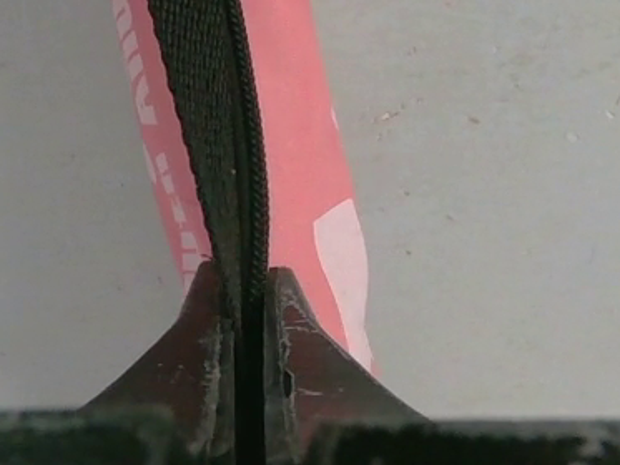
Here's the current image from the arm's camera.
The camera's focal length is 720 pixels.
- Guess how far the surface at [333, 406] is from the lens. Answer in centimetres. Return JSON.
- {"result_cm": 8.0}
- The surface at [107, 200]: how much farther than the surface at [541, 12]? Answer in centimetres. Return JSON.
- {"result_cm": 5.2}
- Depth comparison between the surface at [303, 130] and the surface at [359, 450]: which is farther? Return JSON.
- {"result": "surface at [303, 130]"}
